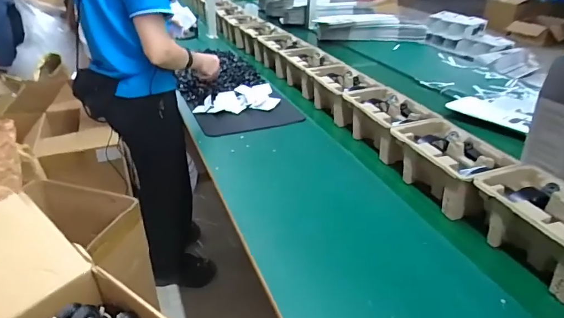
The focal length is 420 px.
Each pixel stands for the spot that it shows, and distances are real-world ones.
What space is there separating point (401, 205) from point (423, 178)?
0.129m

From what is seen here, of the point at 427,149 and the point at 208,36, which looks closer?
the point at 427,149

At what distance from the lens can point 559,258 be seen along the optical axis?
0.668m

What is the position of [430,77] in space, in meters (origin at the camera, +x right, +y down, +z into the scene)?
(0.557, -0.308, 1.612)

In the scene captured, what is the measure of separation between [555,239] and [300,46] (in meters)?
1.120

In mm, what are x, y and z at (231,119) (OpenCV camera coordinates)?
(-152, -118, 1256)

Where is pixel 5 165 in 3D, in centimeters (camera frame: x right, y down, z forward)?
(-93.3, 2.3, 135.4)

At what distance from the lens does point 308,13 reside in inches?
90.00

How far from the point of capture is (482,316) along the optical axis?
2.272 ft

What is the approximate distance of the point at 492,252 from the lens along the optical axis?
2.527 feet

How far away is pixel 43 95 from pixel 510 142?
2436 millimetres

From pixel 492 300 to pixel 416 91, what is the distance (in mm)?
1016

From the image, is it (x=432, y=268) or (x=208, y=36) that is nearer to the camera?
(x=432, y=268)

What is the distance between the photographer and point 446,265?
0.765m

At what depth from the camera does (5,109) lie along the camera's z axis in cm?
222.3

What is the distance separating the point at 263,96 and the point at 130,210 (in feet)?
1.745

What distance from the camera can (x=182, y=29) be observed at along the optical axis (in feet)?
4.357

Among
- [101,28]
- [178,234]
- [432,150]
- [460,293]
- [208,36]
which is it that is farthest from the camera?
[208,36]

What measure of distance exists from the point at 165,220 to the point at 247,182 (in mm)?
502

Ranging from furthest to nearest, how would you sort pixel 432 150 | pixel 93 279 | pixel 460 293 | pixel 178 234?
pixel 178 234 → pixel 432 150 → pixel 460 293 → pixel 93 279

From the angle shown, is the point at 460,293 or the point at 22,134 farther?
the point at 22,134

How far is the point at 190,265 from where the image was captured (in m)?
1.581

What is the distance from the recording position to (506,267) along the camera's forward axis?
0.743m
